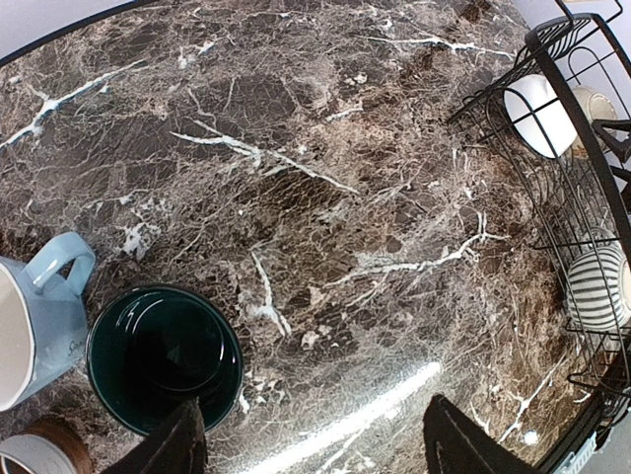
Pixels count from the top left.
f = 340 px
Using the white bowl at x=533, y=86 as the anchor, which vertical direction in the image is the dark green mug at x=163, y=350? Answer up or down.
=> down
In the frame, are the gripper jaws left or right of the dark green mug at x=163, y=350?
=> right
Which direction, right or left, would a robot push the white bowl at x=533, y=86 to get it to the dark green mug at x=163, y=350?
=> left
